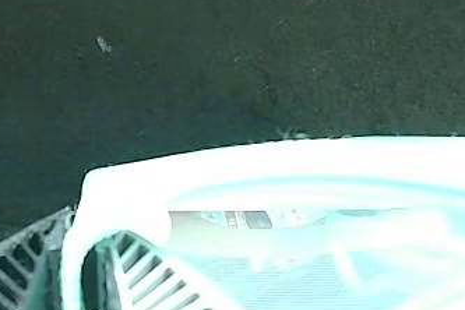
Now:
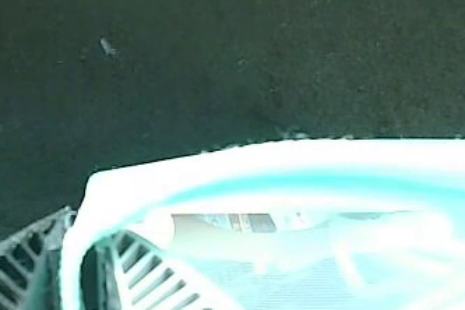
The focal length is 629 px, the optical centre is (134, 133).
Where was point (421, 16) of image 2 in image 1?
[415, 12]
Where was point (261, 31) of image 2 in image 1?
[257, 26]
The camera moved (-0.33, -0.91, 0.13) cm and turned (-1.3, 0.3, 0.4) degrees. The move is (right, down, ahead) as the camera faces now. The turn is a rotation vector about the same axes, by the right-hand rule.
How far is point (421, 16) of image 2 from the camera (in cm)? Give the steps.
In image 1: (415, 12)
Lens distortion: small
Without the rotation = (415, 12) rotated by (1.3, -0.3, -0.4) degrees = (411, -5)
Parallax in y = -5 − 16 = -21 px
Pixels from centre = -5 − 133 = -138 px
Depth = (focal length × move down − pixels from centre × move ahead) / parallax = (629 × (-0.91) − (-138) × 0.13) / (-21) = (-572.39 − (-17.94)) / (-21) = -554.45 / (-21) = 26.4 cm
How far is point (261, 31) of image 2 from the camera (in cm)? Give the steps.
In image 1: (257, 26)
Lens distortion: small
Without the rotation = (257, 26) rotated by (1.3, -0.3, -0.4) degrees = (253, 11)
Parallax in y = 11 − 31 = -20 px
Pixels from centre = 11 − 133 = -122 px
Depth = (focal length × move down − pixels from centre × move ahead) / parallax = (629 × (-0.91) − (-122) × 0.13) / (-20) = (-572.39 − (-15.86)) / (-20) = -556.53 / (-20) = 27.8 cm
